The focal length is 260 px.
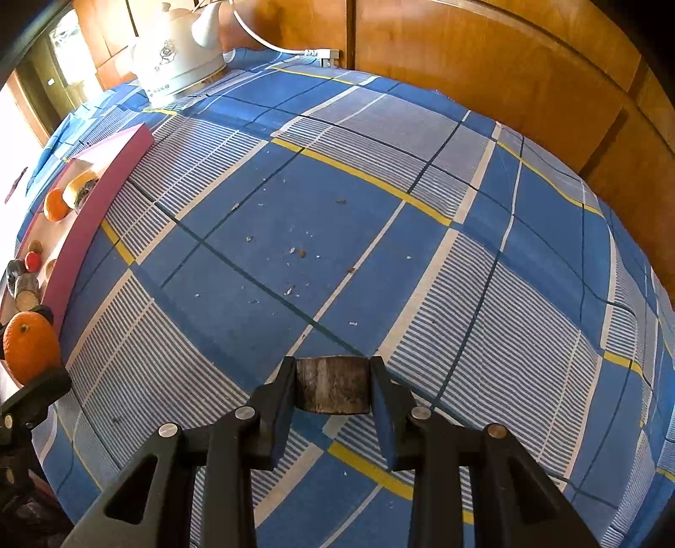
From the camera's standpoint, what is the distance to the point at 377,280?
0.15 metres

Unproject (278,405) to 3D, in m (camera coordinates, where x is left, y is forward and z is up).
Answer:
(0.019, 0.083, -0.038)

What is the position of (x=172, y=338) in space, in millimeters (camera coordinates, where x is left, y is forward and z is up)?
(95, 133, -26)

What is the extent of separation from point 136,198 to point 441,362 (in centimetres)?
27.6

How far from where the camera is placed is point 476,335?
134mm

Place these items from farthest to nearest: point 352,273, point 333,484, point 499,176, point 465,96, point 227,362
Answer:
point 465,96
point 499,176
point 352,273
point 227,362
point 333,484

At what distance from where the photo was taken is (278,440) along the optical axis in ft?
0.24

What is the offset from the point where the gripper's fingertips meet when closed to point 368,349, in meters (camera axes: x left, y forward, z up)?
(-0.018, 0.003, 0.008)

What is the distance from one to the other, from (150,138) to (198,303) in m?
0.23

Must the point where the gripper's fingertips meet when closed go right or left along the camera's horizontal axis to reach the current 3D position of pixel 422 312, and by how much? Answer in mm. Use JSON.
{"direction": "right", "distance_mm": 50}

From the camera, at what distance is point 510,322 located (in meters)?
0.14

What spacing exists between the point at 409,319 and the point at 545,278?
121 mm

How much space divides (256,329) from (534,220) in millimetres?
233

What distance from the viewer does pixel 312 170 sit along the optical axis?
0.18 m

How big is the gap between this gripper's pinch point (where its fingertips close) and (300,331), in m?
0.03

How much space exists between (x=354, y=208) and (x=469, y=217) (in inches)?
3.38

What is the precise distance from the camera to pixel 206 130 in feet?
0.69

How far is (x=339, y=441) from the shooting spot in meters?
0.11

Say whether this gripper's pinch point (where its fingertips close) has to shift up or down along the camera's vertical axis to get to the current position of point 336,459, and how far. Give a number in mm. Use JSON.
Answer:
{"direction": "down", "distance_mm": 45}

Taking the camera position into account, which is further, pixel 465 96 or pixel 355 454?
pixel 465 96

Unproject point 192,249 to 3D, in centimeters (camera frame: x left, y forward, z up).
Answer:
(9.5, 15.7, 3.1)

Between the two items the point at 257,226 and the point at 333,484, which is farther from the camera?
the point at 257,226

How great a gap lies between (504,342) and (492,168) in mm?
163

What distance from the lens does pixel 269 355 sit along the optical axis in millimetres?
132

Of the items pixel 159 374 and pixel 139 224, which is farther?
pixel 139 224

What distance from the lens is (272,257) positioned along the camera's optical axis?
15.4cm

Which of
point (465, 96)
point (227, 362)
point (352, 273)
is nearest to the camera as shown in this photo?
point (227, 362)
